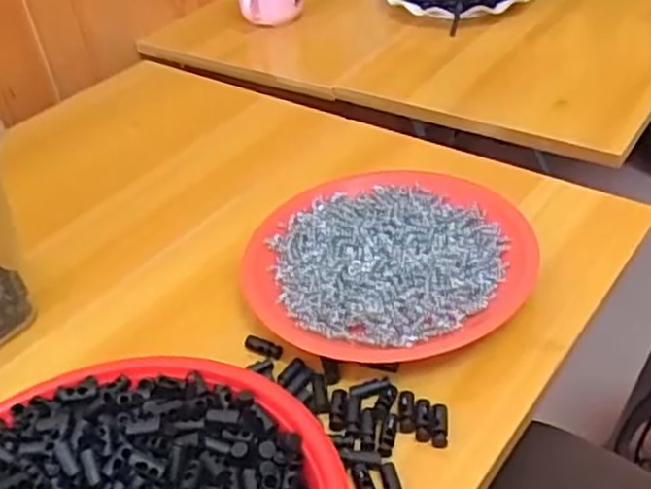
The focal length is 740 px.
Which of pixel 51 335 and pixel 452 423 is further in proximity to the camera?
pixel 51 335

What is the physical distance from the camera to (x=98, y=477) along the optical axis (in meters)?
0.377

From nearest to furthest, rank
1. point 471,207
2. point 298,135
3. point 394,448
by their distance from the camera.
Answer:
point 394,448 < point 471,207 < point 298,135

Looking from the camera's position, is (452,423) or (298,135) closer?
(452,423)

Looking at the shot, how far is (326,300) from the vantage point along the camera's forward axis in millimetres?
487

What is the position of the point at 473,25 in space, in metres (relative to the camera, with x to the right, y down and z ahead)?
(0.170, -0.251, 0.833)

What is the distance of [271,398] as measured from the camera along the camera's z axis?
41.2cm

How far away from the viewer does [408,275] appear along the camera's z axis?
491mm

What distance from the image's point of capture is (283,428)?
400 mm

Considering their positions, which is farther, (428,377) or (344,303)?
(344,303)

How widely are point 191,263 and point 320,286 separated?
0.405 feet

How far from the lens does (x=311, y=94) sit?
771 mm

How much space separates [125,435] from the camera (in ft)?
1.279

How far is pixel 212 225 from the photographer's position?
0.613 meters

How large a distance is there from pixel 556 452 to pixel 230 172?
0.383m

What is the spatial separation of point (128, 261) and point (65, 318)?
0.214 feet

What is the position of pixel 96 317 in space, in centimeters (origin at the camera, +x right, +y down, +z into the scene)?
(-16.1, 5.1, 53.3)

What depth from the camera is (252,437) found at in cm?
40.2

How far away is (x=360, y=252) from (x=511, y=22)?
0.462 meters

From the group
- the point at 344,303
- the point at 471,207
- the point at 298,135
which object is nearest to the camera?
the point at 344,303

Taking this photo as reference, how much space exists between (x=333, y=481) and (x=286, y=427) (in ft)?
0.141

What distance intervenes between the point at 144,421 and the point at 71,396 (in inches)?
2.24

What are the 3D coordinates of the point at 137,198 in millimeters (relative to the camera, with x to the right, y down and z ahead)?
(-159, -39, 638)
